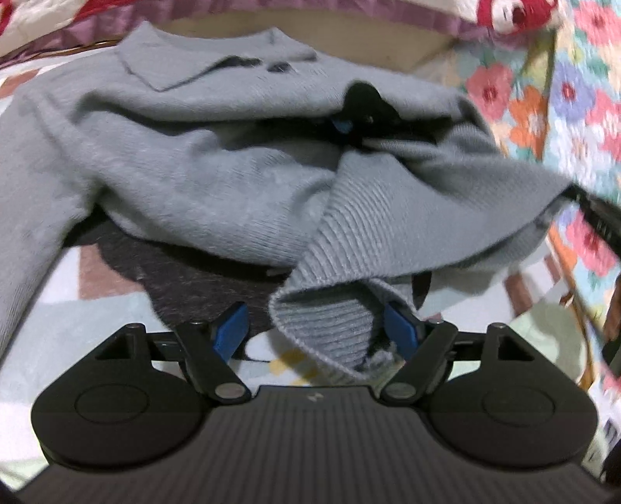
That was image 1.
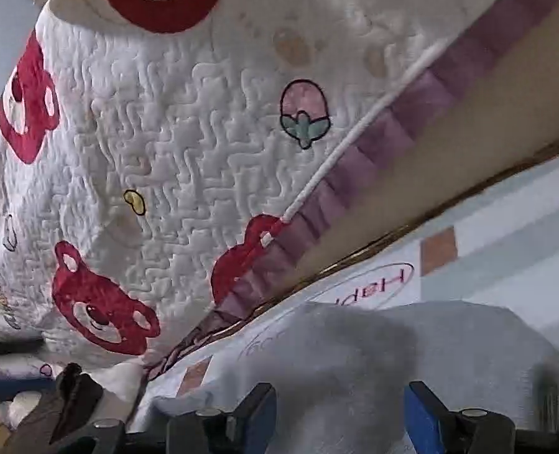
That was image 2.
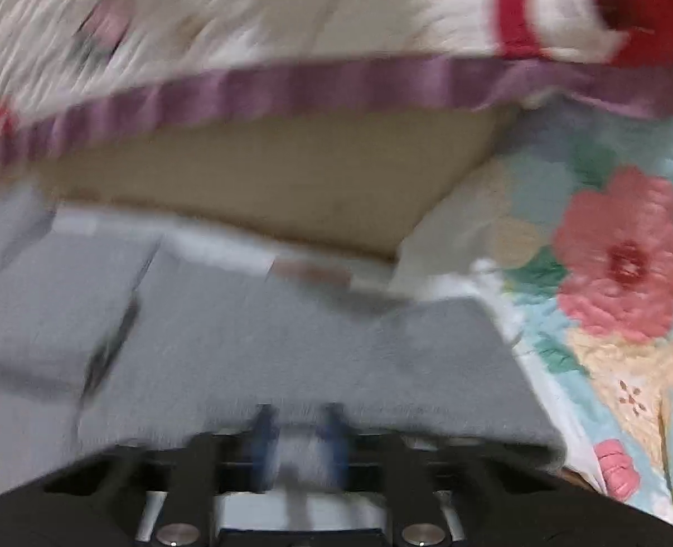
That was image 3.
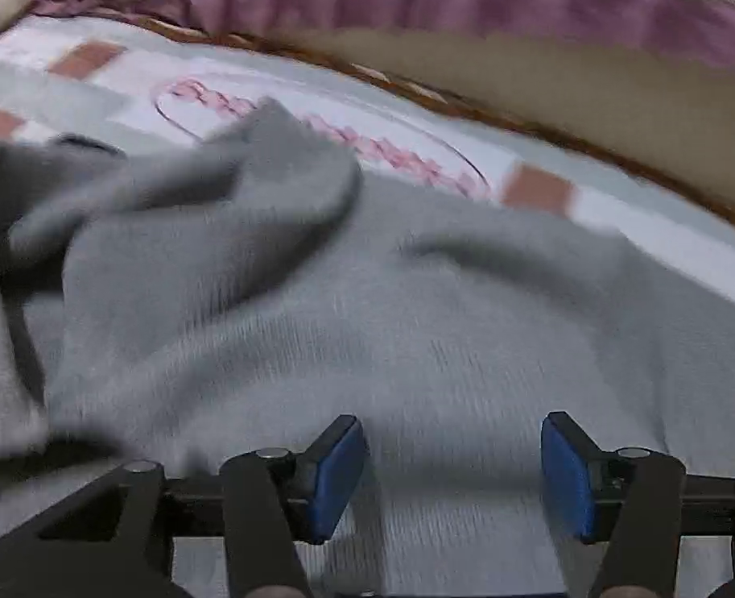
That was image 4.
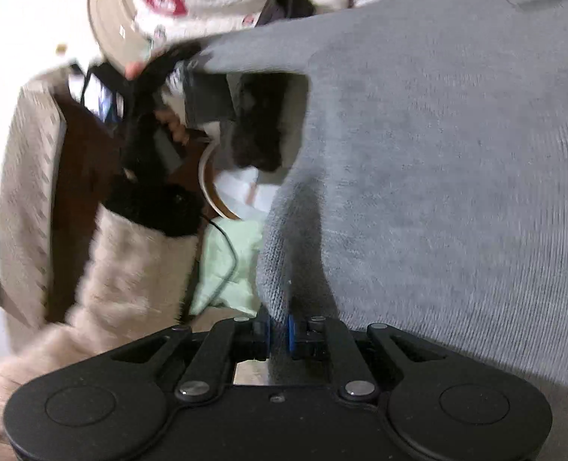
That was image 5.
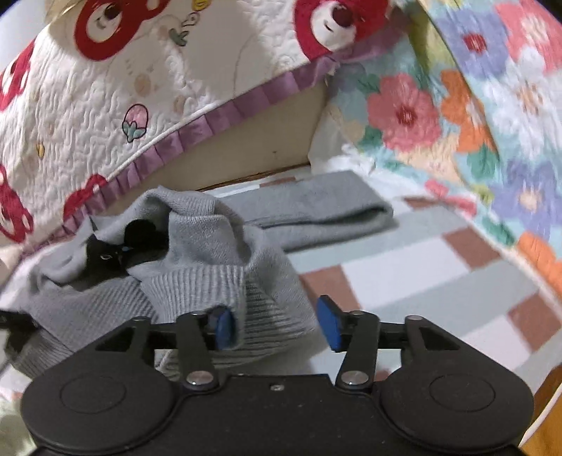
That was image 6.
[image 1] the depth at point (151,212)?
13.7 cm
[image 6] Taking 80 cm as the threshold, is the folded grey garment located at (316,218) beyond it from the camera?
no
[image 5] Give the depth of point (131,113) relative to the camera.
27.1 cm
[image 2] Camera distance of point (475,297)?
36.0 cm
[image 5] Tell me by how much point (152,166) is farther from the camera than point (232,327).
21.0 cm
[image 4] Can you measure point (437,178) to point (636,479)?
32.8 cm
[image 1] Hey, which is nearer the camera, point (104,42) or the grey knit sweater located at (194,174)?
the grey knit sweater located at (194,174)
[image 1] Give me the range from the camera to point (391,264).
14.8 cm
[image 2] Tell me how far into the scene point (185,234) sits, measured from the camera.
64.7 cm
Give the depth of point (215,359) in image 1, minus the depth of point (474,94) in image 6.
-21.0 cm
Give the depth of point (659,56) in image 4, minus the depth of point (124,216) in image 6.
8.4 cm
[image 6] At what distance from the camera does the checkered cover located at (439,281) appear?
23.2 cm
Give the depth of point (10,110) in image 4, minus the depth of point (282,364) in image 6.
25.7 cm
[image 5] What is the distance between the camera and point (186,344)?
8.1 cm
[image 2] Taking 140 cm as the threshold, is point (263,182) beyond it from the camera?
no
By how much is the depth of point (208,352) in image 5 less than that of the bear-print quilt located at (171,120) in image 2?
49.0 cm
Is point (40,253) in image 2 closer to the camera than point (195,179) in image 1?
no
